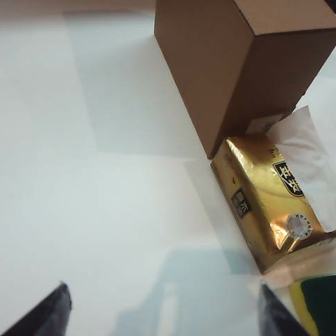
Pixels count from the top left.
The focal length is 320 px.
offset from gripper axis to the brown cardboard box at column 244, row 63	Right 4.9 cm, up 2.8 cm
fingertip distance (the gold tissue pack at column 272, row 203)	22.3 cm
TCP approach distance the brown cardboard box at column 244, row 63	20.9 cm
